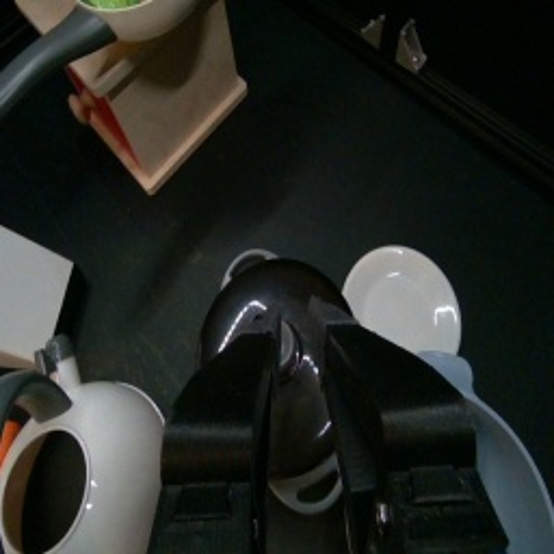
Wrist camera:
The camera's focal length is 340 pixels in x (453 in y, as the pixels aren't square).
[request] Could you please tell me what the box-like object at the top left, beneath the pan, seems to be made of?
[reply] It seems to be made of light-coloured wood.
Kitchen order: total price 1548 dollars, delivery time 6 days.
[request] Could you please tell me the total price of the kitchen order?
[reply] The total price of the kitchen order is 1548 dollars.
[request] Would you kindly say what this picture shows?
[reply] It shows a black gripper over a shiny dark pot with a lid on a dark surface, surrounded by a white kettle, a small white plate, a pale blue dish, a wooden object and part of a pan.
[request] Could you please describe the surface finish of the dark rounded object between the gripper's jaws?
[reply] It has a smooth, glossy finish with bright reflections.
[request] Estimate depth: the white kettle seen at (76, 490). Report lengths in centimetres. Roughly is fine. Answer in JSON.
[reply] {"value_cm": 20}
